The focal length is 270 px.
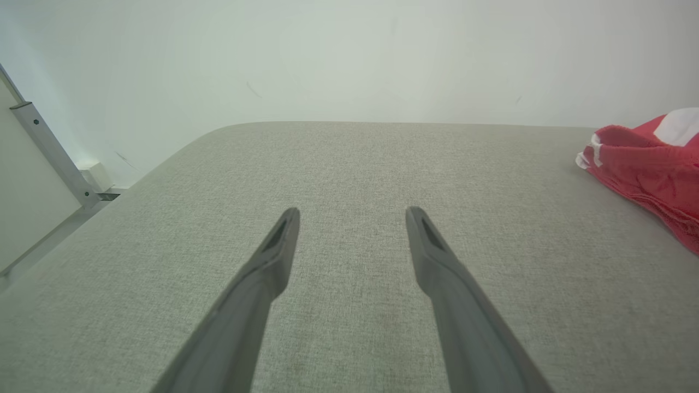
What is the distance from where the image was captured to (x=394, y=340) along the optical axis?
0.541 feet

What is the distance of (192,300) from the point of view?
0.628 ft

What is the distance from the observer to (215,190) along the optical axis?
0.296m

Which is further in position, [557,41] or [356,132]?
[557,41]

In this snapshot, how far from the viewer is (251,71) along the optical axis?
582mm

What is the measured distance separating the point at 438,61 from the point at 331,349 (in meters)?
0.576

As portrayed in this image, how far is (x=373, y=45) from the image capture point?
535 mm

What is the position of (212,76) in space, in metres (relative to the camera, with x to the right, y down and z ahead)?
(-0.316, -0.304, 0.595)

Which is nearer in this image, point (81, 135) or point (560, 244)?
point (560, 244)

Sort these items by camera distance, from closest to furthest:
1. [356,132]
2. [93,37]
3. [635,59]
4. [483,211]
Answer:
1. [483,211]
2. [356,132]
3. [635,59]
4. [93,37]

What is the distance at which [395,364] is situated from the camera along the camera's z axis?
15.6 centimetres

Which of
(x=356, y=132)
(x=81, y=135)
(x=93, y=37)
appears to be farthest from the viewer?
(x=81, y=135)

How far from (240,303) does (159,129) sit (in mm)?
814

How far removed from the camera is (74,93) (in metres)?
0.648

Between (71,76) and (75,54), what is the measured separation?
0.210 feet

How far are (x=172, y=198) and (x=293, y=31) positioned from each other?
43.4 centimetres

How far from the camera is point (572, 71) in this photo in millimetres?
517

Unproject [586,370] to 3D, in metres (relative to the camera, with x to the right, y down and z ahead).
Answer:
(0.138, 0.095, 0.144)

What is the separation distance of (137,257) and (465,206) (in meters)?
0.298

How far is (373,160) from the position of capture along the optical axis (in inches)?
12.69

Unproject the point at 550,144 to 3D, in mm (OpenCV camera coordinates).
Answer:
(268, -84, 343)

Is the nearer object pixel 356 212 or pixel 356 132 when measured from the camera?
pixel 356 212

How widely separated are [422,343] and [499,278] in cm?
7.6
